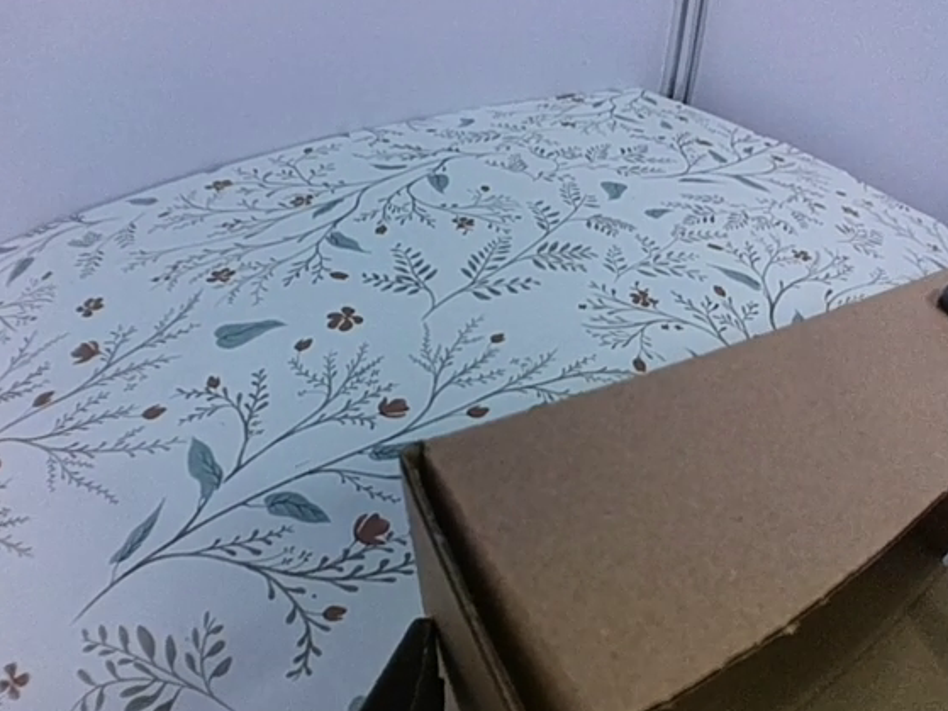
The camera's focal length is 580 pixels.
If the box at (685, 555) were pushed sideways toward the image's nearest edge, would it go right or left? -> Right
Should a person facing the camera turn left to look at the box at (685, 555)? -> Yes
